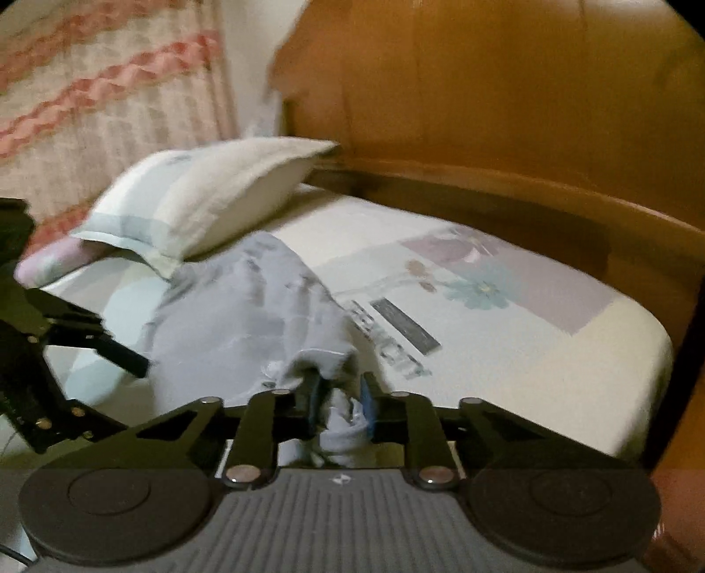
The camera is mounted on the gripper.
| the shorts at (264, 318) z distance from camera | 211 millimeters |
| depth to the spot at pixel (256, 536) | 43 millimeters |
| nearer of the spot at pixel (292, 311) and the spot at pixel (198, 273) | the spot at pixel (292, 311) |
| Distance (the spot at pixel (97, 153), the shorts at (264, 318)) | 2568 millimeters |
